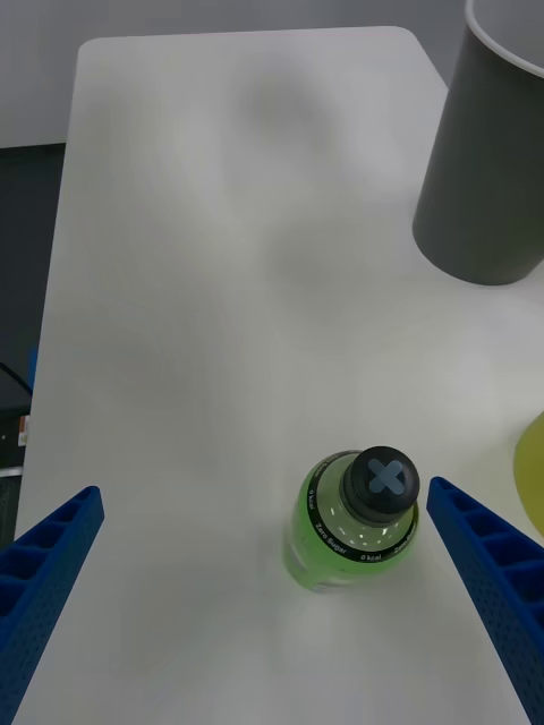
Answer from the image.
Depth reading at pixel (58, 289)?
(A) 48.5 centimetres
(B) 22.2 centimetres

A

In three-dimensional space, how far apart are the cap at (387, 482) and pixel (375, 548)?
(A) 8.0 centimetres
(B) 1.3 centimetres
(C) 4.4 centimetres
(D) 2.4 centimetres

C

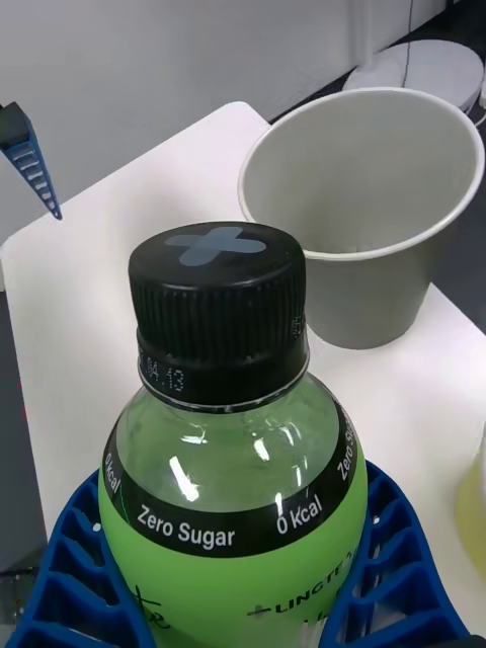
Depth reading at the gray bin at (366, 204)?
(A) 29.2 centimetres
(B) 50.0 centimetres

B

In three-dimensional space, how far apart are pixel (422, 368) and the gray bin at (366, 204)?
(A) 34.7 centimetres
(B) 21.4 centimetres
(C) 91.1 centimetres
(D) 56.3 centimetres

B

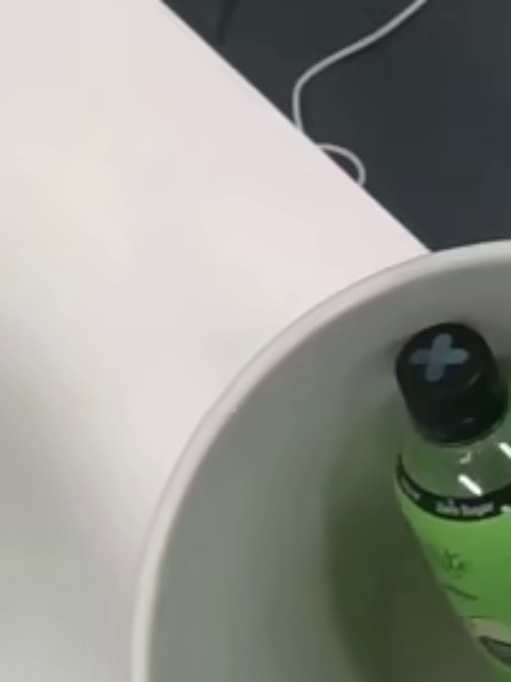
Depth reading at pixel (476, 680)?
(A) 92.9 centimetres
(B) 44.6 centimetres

B

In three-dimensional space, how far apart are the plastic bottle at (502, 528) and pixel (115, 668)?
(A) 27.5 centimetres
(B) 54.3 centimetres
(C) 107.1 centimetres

A

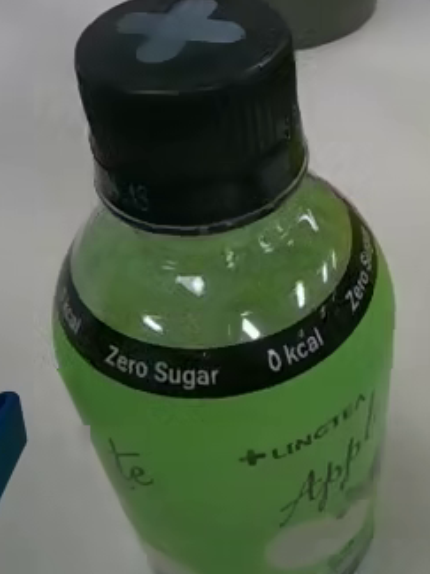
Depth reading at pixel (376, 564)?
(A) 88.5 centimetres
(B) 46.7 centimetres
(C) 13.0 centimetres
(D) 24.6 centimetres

D

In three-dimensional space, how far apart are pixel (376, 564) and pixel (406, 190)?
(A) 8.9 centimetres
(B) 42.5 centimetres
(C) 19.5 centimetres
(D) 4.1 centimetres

C

